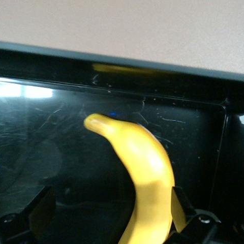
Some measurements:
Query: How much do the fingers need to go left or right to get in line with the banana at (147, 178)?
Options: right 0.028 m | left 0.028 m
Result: right 0.028 m
